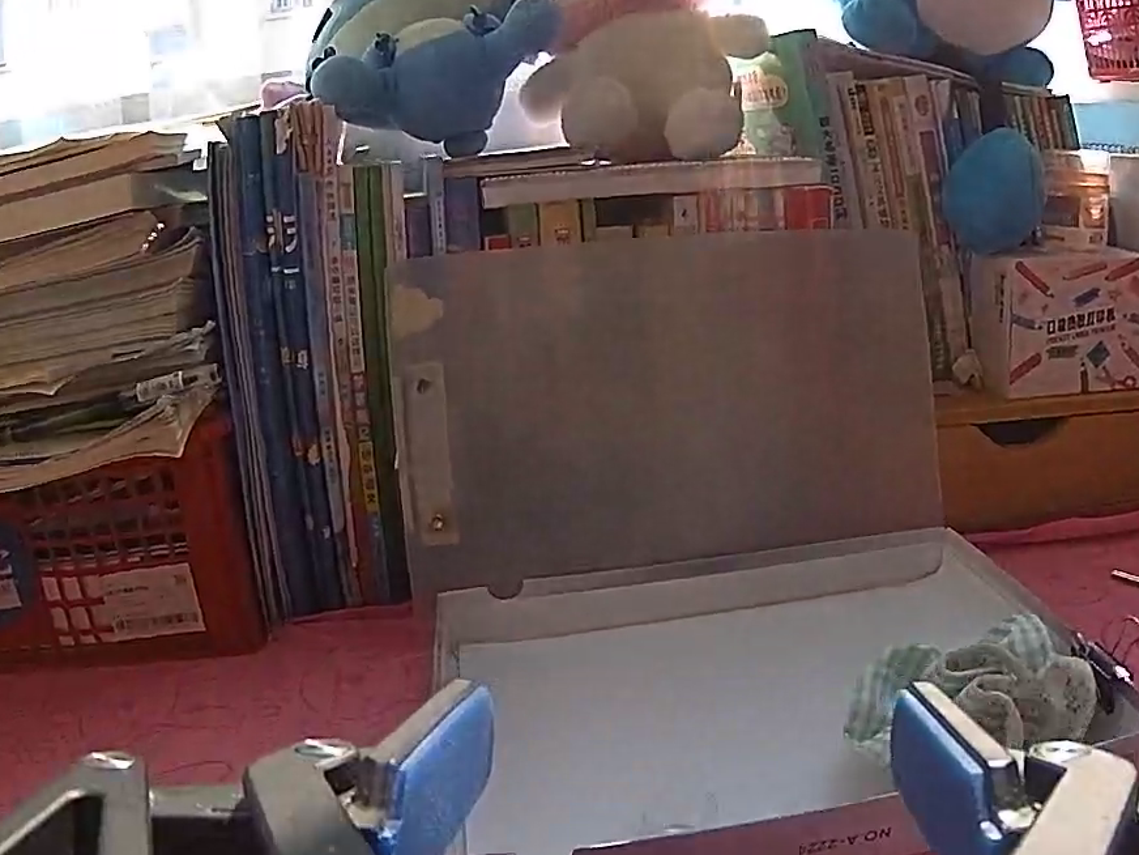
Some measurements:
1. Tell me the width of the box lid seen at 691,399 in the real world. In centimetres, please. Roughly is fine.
about 19 cm
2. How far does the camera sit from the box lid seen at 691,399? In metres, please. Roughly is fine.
about 0.56 m
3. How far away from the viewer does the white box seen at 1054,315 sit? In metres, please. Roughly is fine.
about 0.62 m
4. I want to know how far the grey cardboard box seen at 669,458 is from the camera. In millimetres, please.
about 560 mm
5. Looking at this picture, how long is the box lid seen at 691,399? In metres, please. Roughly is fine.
about 0.31 m
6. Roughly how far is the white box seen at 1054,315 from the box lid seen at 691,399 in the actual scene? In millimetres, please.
about 260 mm
